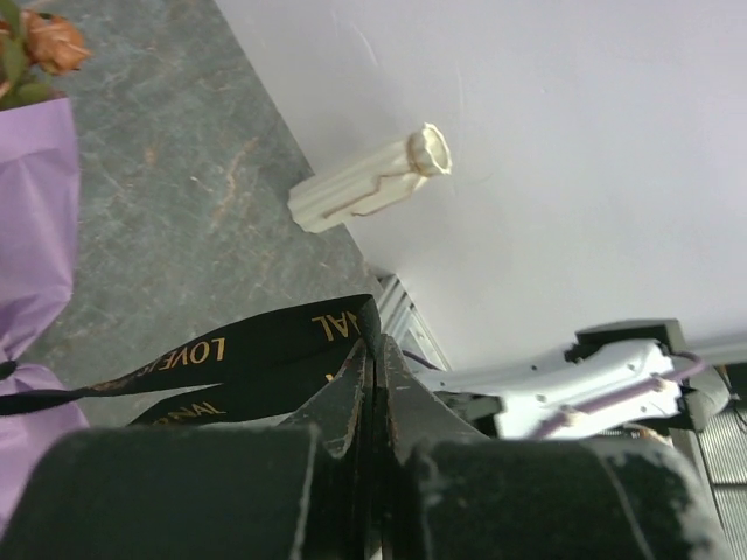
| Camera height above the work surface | 451 mm |
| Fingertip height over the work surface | 365 mm |
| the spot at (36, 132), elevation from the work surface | 105 mm |
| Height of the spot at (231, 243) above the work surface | 0 mm |
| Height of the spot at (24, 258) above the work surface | 50 mm |
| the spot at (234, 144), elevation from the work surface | 0 mm |
